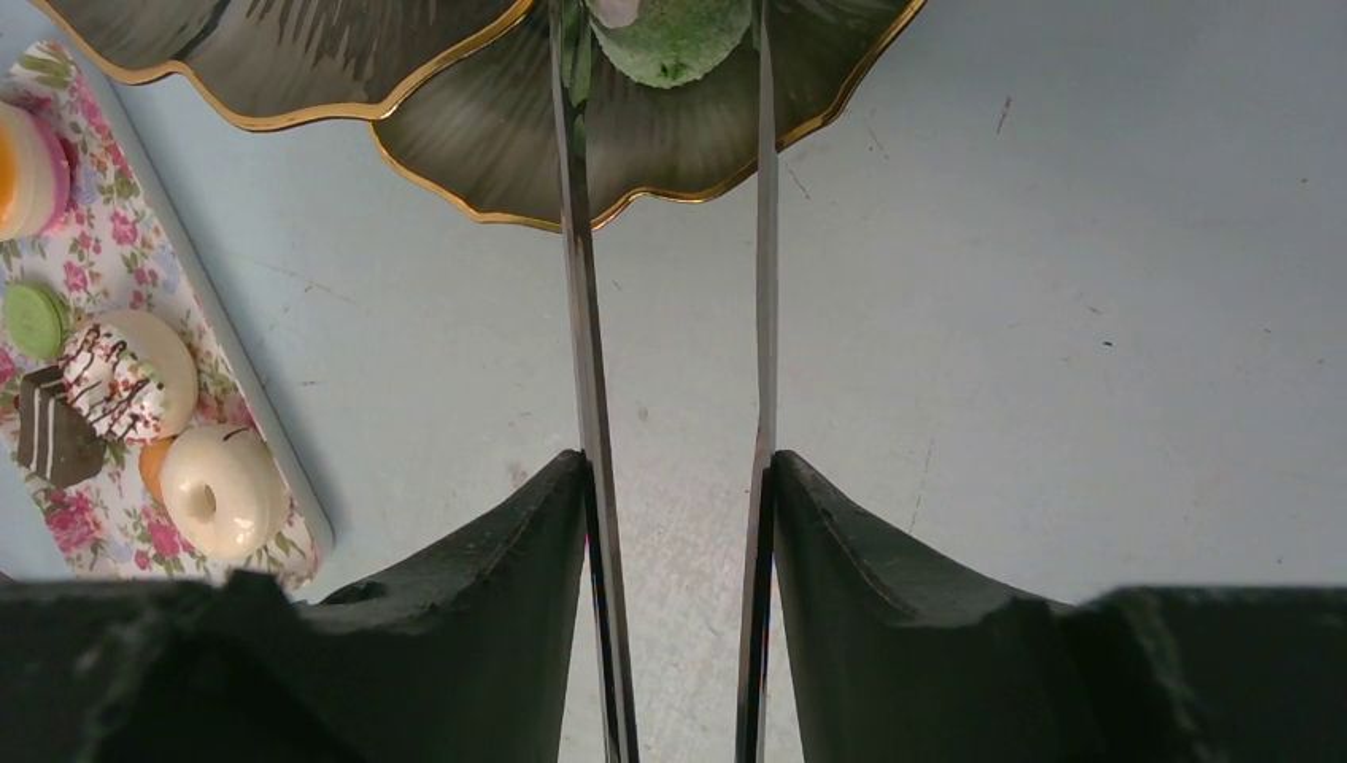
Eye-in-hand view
Q: How wide is the cream doughnut seen at (x=127, y=366) from the gripper's point of view? Answer in centimeters.
A: 6.5 centimeters
Q: the depth at the cream doughnut seen at (x=127, y=366)? Answer in centimeters.
A: 33.0 centimeters
Q: Tell me the distance from the viewpoint to the white doughnut seen at (x=226, y=496). Answer in centimeters.
A: 32.8 centimeters
Q: Could you estimate how far the floral cloth seen at (x=105, y=261) is from the camera? Answer in centimeters.
A: 36.5 centimeters
